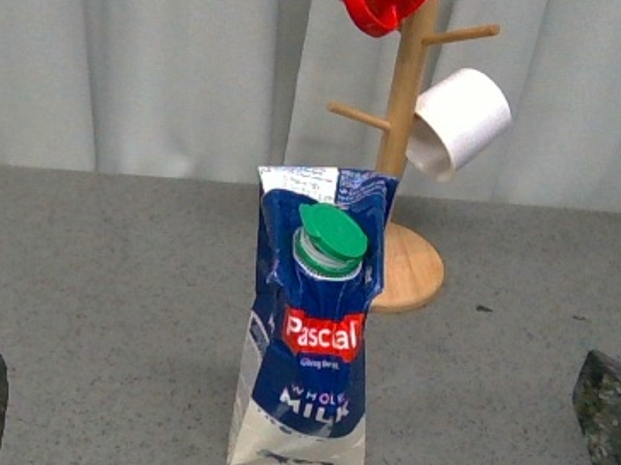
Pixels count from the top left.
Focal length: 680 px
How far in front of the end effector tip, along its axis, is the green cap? 0.171m.
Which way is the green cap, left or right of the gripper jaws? Right.
